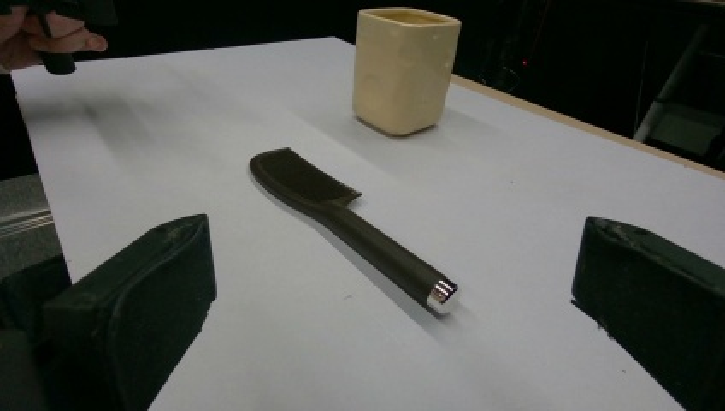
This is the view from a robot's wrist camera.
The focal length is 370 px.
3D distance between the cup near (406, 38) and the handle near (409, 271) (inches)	8.5
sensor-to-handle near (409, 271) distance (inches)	8.3
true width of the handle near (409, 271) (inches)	0.8
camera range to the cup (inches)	12.8
